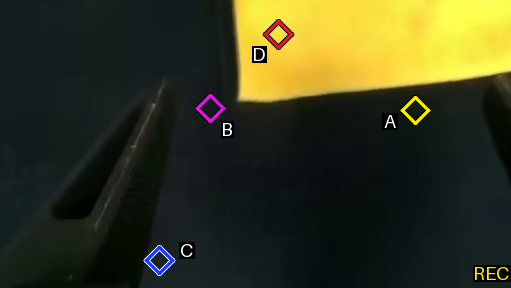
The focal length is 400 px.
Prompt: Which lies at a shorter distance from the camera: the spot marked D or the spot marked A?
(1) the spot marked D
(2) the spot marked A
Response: (1) the spot marked D

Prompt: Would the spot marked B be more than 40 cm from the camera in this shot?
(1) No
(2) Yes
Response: (1) No

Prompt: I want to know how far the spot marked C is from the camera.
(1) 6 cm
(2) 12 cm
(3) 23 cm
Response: (3) 23 cm

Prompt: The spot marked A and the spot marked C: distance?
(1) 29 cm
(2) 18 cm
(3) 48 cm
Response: (2) 18 cm

